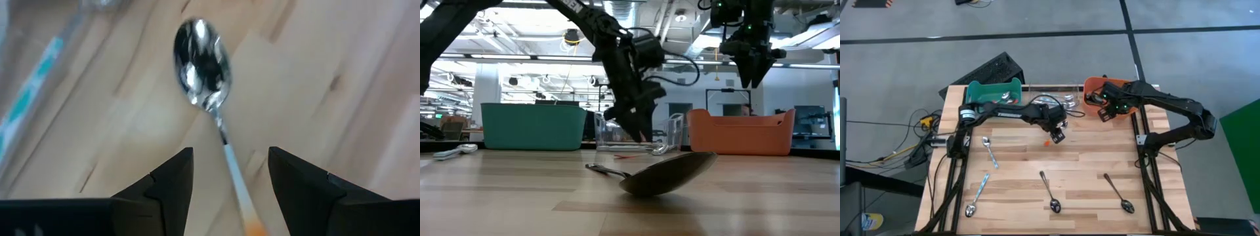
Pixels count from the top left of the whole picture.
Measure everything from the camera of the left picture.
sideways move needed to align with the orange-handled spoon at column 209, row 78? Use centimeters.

left by 1.2

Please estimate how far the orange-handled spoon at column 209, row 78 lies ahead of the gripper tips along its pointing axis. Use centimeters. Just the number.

3.0

